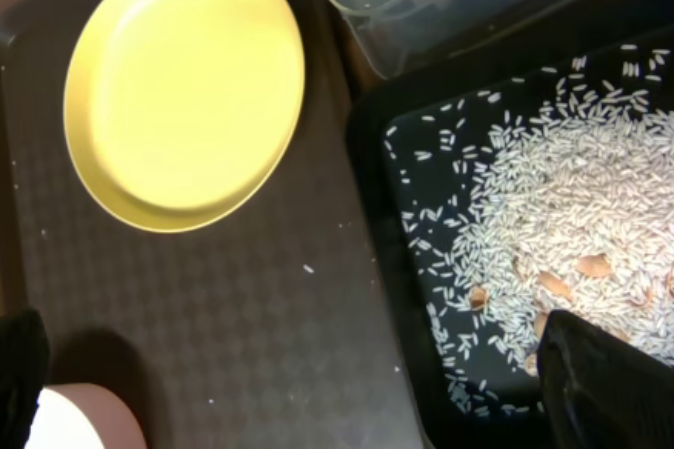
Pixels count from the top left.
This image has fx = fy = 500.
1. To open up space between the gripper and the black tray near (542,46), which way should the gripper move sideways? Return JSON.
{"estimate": "left"}
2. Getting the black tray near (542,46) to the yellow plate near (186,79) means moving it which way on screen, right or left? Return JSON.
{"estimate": "left"}
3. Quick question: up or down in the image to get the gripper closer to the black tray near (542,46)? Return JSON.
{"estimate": "up"}
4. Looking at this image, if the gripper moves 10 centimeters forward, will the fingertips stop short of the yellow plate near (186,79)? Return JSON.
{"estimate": true}
